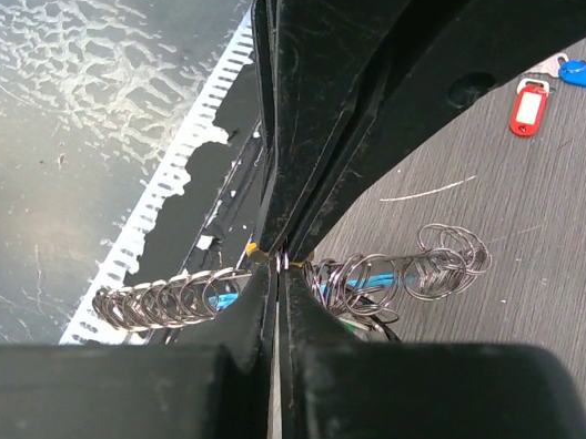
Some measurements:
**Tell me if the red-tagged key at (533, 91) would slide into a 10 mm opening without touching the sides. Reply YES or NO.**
NO

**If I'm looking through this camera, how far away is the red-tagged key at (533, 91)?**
roughly 36.6 cm

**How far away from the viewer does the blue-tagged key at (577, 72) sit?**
roughly 37.0 cm

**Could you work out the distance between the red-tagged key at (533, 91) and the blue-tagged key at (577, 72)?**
roughly 4.4 cm

